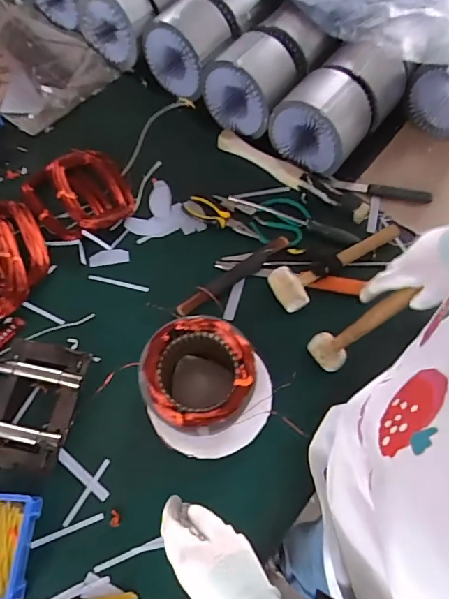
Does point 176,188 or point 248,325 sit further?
point 176,188

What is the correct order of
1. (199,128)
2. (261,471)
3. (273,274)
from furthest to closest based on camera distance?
(199,128) > (273,274) > (261,471)

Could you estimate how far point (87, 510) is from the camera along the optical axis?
26.08 inches

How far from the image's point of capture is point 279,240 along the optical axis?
82.2 centimetres

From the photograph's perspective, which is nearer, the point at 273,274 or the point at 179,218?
the point at 273,274

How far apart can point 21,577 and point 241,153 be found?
32.45 inches

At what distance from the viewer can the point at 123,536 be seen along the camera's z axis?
649mm

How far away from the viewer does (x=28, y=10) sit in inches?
43.47

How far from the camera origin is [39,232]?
842 millimetres

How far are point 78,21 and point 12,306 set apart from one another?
2.247ft

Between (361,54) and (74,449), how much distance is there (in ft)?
2.740

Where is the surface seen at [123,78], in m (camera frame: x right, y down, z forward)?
(-0.220, -0.481, 1.011)

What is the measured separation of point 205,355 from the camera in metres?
0.729

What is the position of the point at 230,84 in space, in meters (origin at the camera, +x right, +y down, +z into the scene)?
(0.010, -0.402, 0.870)

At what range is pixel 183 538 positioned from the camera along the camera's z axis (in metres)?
0.444

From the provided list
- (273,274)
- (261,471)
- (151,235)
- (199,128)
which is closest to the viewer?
(261,471)

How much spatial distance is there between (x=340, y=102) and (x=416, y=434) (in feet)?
2.231

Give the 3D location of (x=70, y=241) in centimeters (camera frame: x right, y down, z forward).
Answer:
(-28.5, -10.6, 83.7)

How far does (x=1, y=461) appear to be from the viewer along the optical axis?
66.2 centimetres

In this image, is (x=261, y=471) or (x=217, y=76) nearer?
(x=261, y=471)

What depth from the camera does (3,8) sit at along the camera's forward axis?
1.153 meters

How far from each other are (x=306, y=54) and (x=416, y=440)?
83.6 cm

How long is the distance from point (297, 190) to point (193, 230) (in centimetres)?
21.7
